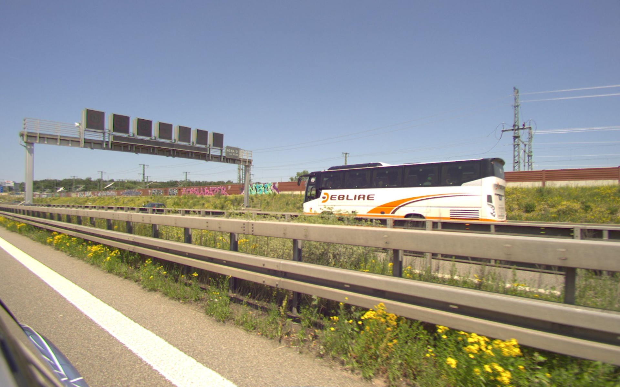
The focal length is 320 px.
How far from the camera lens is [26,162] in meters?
23.4

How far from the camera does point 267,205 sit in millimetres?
47470

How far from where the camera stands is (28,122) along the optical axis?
2411 cm

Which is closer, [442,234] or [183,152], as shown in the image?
[442,234]

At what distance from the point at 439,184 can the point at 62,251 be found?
45.0ft

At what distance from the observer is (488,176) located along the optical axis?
1286cm

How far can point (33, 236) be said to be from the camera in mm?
12056

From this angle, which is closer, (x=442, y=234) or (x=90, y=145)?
(x=442, y=234)

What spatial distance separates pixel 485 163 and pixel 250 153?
29.2 metres

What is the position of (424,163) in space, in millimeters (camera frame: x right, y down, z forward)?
(5430, -1257, 14626)

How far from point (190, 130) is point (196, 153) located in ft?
7.74

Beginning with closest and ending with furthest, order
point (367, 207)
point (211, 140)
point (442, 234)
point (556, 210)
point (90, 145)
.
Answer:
point (442, 234), point (556, 210), point (367, 207), point (90, 145), point (211, 140)

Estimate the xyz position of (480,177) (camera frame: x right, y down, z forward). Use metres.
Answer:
(7.10, -0.57, 13.08)

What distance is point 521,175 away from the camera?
39.8 feet

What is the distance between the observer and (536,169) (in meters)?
11.8

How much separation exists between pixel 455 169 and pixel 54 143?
28.0 m

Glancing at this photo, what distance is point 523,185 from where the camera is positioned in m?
12.0

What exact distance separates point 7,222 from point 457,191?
22859 mm

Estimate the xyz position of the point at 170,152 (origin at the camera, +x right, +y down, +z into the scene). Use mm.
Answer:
(-12942, -3789, 30954)

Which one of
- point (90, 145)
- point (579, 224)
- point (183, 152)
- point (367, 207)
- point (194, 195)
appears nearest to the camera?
point (579, 224)

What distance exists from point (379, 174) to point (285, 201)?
32597 millimetres

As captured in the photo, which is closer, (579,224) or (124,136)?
(579,224)

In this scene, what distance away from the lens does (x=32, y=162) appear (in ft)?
77.7
